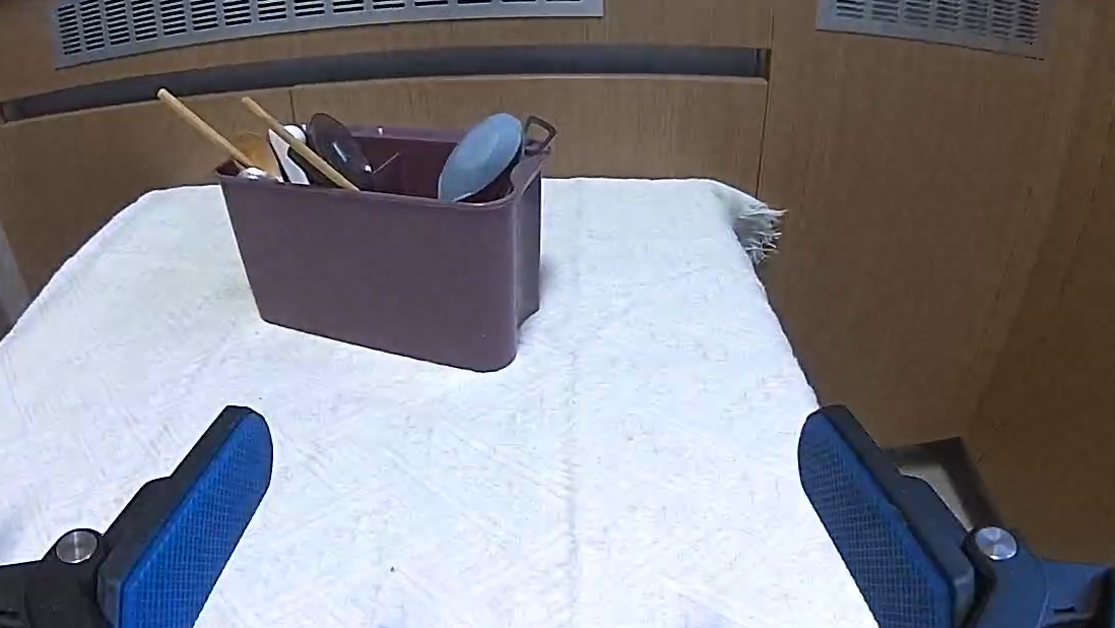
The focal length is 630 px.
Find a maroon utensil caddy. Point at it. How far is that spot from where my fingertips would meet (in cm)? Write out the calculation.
Where the fingertips would meet: pixel (539, 399), depth ≈ 12.9 cm
Maroon utensil caddy: pixel (405, 272), depth ≈ 32.6 cm
Forward = object depth - fingertip depth = 32.6 - 12.9 = 19.7 cm
Right of the fingertips ≈ -6.9 cm
Down from the fingertips ≈ -1.2 cm
Distance = sqrt(forward^2 + right^2 + down^2) = sqrt(19.7^2 + (-6.9)^2 + (-1.2)^2) = 20.9 cm
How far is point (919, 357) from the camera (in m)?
0.666
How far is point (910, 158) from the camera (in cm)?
54.9
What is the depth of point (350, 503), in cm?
25.6
